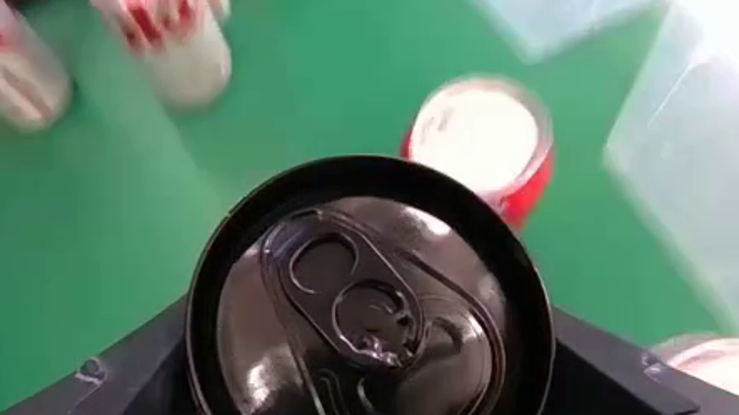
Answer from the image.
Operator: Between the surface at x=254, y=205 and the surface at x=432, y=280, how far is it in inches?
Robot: 1.2 inches
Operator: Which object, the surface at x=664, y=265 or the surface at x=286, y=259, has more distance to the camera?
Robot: The surface at x=664, y=265
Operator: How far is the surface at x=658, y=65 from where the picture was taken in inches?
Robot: 15.3 inches
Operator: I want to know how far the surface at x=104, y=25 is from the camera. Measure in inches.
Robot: 17.6 inches
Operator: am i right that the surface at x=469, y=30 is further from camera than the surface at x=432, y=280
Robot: Yes
